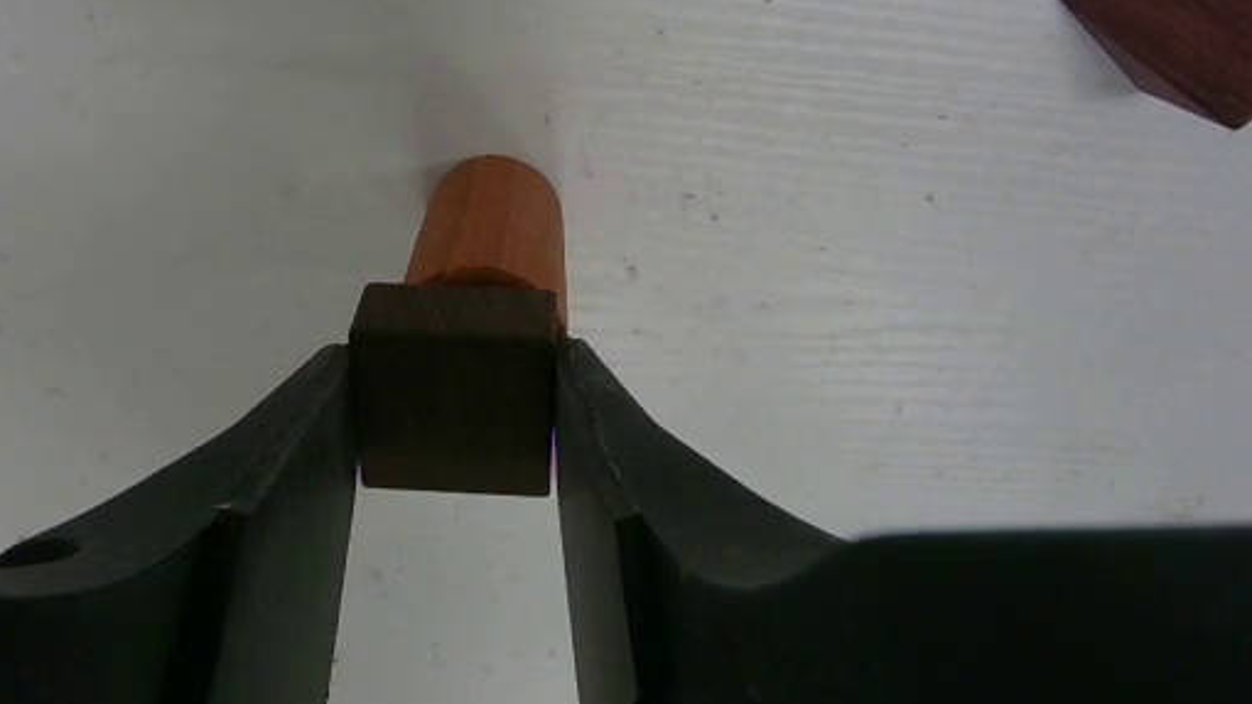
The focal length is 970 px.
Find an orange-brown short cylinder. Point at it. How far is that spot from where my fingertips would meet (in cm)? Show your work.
Where the fingertips would meet: pixel (456, 363), depth ≈ 14.9 cm
Orange-brown short cylinder: pixel (487, 221), depth ≈ 17.1 cm
Ahead = object depth - fingertip depth = 17.1 - 14.9 = 2.2 cm
Right of the fingertips ≈ 0.5 cm
Down from the fingertips ≈ -2.2 cm
Distance = sqrt(ahead^2 + right^2 + down^2) = sqrt(2.2^2 + 0.5^2 + (-2.2)^2) = 3.2 cm
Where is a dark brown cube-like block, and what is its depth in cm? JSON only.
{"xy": [457, 388], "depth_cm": 13.9}
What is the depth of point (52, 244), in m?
0.22
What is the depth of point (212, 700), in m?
0.07
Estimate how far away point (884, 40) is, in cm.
19.2
